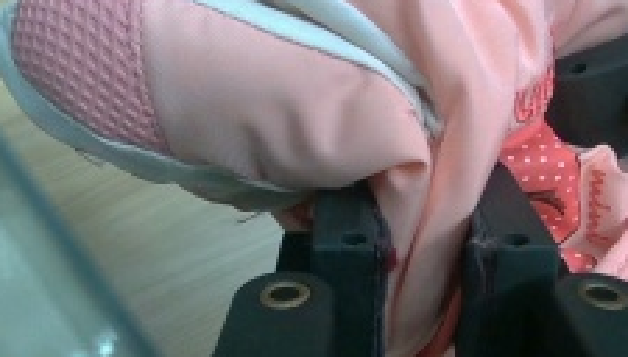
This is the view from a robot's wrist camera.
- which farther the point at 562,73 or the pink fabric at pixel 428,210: point at 562,73
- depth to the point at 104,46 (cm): 8.3
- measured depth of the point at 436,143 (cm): 8.6
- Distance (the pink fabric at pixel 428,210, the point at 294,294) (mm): 25
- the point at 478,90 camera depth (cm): 8.1
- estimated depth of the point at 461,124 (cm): 8.3
